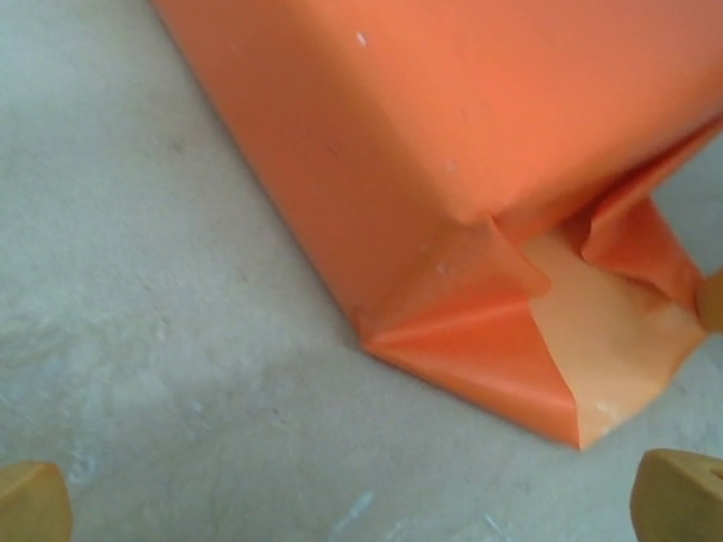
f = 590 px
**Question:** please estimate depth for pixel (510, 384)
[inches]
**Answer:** Approx. 7 in

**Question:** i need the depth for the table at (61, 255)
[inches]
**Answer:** Approx. 6 in

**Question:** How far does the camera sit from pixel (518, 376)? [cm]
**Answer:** Approx. 17 cm

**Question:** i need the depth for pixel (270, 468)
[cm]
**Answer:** Approx. 15 cm

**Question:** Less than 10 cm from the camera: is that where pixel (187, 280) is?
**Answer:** No

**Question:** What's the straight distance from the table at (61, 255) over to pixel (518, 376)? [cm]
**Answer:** Approx. 13 cm

